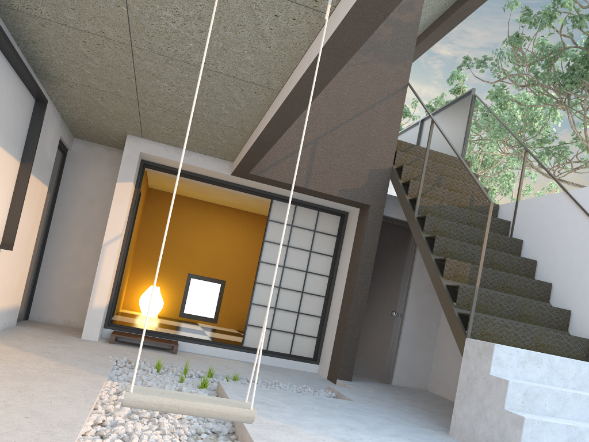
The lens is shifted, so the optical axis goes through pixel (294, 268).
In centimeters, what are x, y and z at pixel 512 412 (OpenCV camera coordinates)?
(137, 90, 318)

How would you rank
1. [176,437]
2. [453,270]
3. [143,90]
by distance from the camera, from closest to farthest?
[176,437] → [143,90] → [453,270]

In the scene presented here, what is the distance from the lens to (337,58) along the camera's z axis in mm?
2562

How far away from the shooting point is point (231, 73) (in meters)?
3.34

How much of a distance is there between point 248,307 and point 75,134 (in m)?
4.12

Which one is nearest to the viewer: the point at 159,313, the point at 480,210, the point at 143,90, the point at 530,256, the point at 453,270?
the point at 143,90

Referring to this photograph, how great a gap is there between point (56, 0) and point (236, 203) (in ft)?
18.0

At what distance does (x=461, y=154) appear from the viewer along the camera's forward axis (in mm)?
6591

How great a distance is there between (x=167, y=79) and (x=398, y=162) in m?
3.04

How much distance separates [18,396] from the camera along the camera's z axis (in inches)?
109

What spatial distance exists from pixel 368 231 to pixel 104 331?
10.3 feet

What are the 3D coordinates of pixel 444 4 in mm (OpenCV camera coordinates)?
(2085, -3659, 7039)

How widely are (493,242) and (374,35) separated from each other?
2707 mm

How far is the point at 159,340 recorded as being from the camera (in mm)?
5543

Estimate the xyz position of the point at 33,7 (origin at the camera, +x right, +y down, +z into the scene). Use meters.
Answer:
(-1.53, -1.53, 2.98)

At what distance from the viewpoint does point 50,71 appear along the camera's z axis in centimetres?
395

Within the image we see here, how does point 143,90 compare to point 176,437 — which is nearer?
point 176,437

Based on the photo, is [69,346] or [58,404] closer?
[58,404]

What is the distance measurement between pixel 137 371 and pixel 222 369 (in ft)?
3.62

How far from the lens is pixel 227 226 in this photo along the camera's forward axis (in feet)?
28.8

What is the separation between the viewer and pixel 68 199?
5958 mm

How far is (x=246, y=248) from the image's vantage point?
8.87 meters

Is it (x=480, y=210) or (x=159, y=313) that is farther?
(x=159, y=313)
